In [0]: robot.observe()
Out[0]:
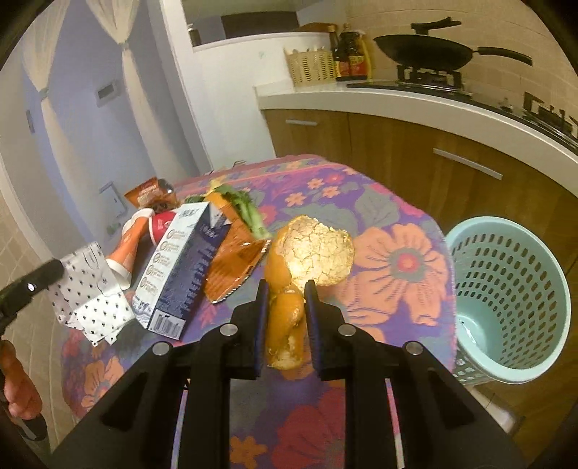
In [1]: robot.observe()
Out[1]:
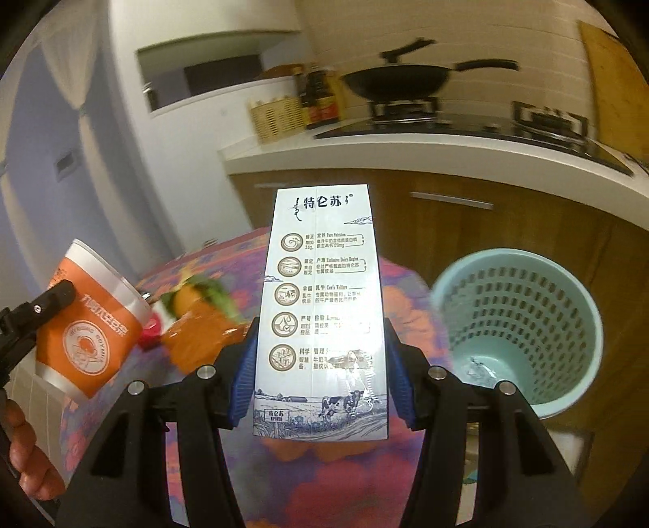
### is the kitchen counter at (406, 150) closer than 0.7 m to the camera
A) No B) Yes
B)

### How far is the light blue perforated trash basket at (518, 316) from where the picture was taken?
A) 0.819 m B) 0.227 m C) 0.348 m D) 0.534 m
C)

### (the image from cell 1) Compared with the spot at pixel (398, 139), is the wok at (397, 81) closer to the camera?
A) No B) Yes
A)

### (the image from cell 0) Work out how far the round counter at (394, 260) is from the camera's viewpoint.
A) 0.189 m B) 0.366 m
A)

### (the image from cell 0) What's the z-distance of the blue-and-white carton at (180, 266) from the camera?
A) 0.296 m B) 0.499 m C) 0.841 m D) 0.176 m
D)

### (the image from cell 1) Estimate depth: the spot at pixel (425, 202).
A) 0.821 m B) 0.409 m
B)

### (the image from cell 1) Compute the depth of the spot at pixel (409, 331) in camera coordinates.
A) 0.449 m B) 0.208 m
B)

